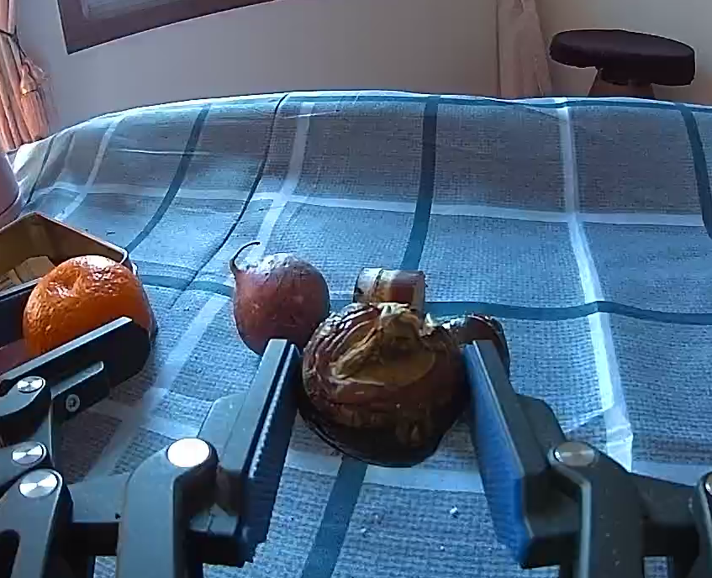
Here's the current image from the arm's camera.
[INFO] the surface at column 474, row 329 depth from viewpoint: 0.7 ft.
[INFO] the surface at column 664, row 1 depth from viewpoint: 5.7 ft.
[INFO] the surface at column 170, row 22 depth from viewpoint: 3.7 ft.
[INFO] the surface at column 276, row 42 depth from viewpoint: 4.5 ft.
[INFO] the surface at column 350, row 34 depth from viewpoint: 5.2 ft.
